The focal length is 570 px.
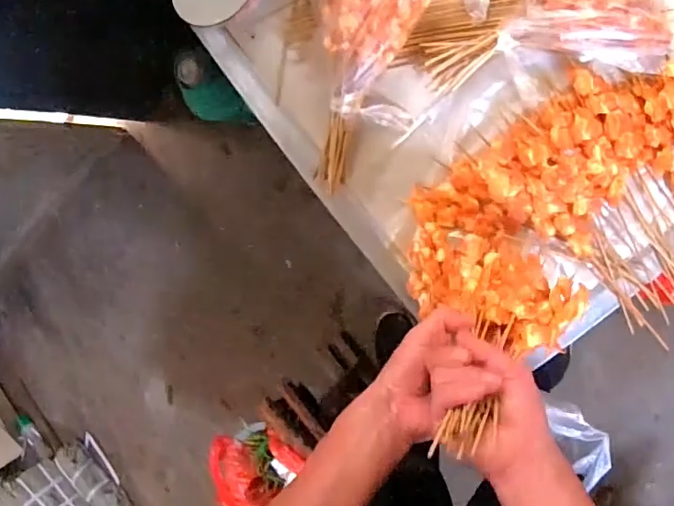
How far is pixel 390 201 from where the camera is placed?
637 millimetres

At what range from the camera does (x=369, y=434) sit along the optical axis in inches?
16.45

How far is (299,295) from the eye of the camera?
1217 mm

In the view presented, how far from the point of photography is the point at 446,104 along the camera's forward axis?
613 millimetres

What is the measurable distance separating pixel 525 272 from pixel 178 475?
3.918ft

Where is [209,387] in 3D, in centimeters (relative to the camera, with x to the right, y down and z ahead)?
(-31.7, 31.3, 131.3)

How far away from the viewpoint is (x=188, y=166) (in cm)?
126.3

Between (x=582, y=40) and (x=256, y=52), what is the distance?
1.267 feet

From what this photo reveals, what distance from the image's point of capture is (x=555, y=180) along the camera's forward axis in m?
0.547

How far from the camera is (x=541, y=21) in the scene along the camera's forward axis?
0.520m

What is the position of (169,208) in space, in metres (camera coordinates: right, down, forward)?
(-0.399, -0.103, 1.286)

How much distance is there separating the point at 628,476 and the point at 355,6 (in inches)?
42.60

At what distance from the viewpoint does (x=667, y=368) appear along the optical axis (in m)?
1.002

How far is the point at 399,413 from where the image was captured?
1.419ft

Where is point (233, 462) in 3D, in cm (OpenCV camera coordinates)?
(-21.9, 39.9, 104.0)
